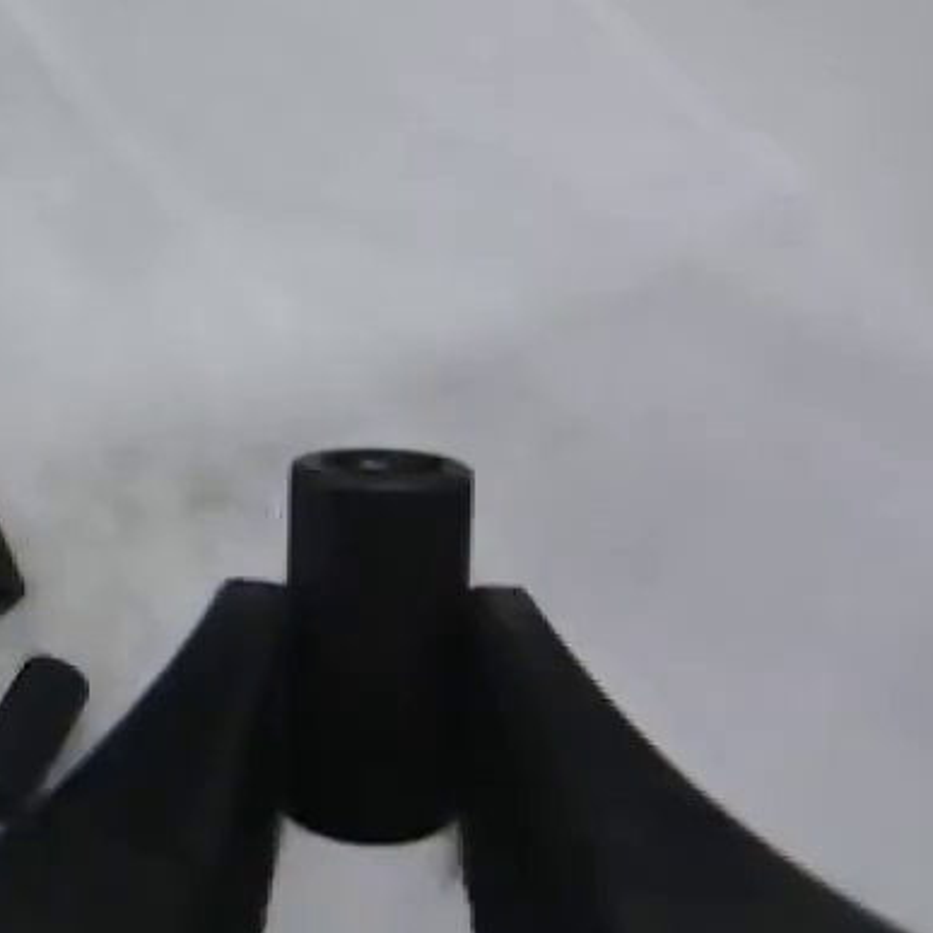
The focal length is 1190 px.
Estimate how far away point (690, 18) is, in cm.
67.9
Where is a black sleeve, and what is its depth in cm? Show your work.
Location: (382, 550)
Edge pixels: (369, 843), (382, 450)
Size in pixels = √((382 - 369)² + (843 - 450)²) = 393 px
Actual size ≈ 3.5 cm
Distance from the camera = focal length × actual size / size in pixels = 1190 × 3.5 / 393 = 10.6 cm
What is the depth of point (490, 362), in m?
0.45
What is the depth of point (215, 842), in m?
0.07
